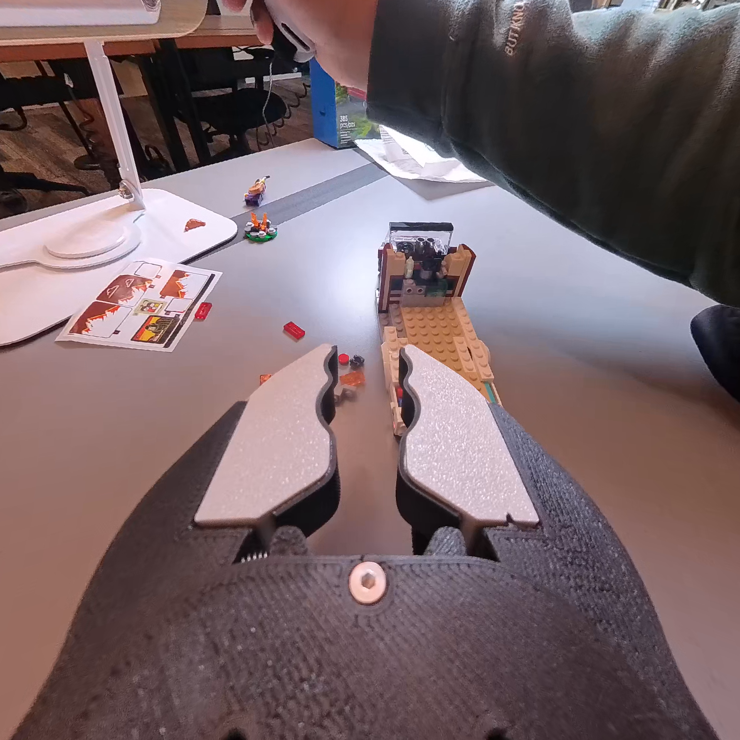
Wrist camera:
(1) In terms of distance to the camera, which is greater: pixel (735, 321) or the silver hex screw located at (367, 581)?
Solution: pixel (735, 321)
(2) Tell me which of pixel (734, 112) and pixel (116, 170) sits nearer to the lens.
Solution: pixel (734, 112)
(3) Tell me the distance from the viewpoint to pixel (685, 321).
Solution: 27.4 cm
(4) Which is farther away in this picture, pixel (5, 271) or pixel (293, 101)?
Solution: pixel (293, 101)
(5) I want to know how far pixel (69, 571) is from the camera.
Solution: 13.9 cm
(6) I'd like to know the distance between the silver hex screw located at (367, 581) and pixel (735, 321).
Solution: 35.9 cm
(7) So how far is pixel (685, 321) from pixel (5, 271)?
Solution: 58.4 cm
